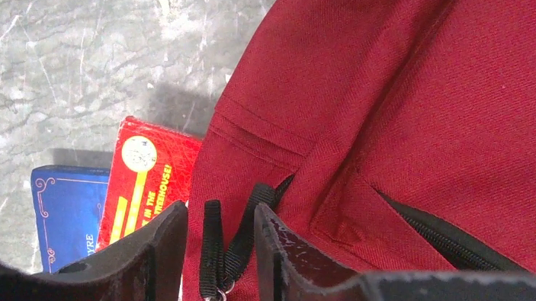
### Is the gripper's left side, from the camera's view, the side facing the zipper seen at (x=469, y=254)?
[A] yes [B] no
[B] no

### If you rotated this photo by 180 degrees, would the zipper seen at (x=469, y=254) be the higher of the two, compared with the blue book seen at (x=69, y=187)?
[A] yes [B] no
[A] yes

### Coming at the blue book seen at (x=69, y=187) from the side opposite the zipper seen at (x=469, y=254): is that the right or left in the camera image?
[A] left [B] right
[A] left

